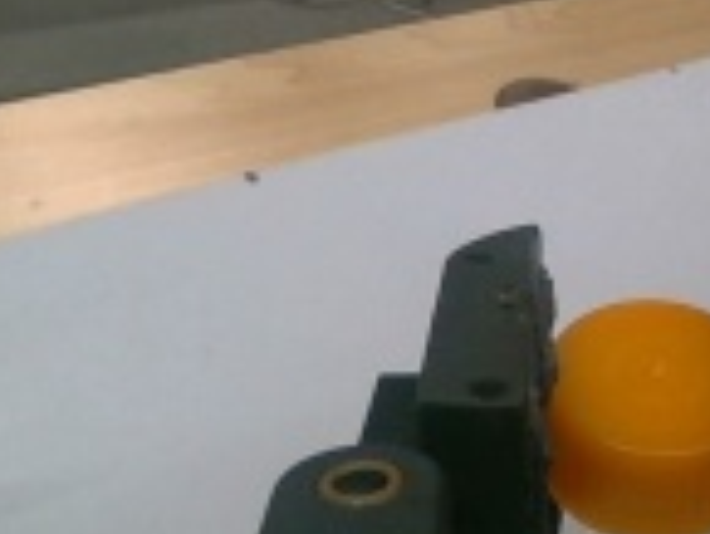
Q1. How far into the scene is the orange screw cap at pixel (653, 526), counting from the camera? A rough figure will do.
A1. 8 cm

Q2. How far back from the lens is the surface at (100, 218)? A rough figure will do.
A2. 36 cm

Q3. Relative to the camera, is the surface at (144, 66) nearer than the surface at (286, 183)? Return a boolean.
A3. False

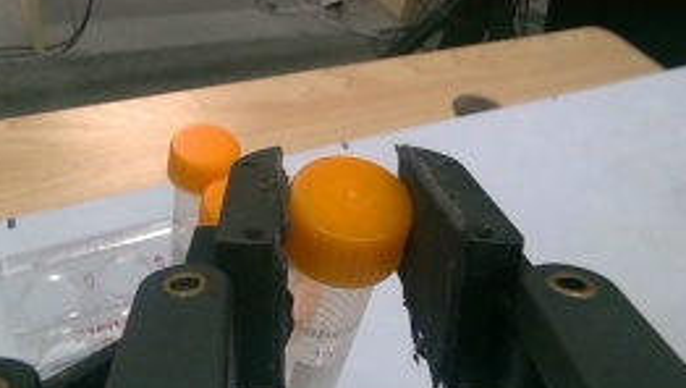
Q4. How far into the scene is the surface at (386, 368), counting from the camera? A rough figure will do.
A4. 27 cm

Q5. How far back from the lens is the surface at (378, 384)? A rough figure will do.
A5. 26 cm

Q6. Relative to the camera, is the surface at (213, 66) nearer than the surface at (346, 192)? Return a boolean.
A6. False

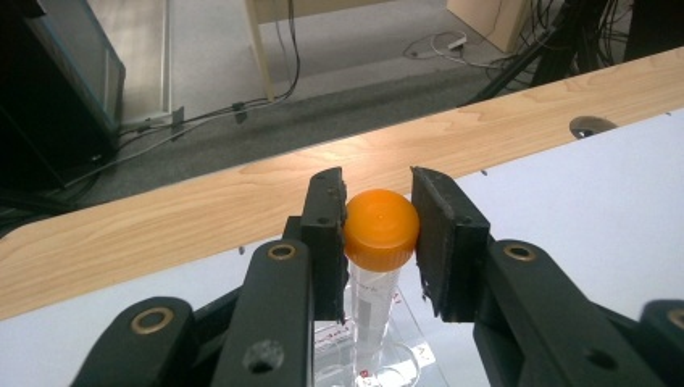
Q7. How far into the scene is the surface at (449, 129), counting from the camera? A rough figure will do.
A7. 35 cm

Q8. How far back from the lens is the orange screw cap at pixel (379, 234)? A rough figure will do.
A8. 9 cm

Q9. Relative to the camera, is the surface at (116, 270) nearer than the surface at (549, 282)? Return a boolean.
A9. False

